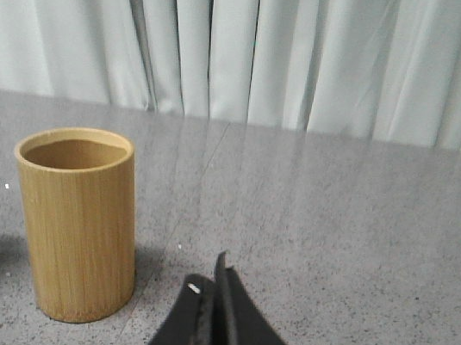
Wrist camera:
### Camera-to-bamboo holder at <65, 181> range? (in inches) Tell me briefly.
10.8 inches, roughly.

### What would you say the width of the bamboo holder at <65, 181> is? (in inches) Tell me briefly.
Best guess: 3.0 inches.

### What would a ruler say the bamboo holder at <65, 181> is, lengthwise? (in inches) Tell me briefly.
Roughly 6.0 inches.

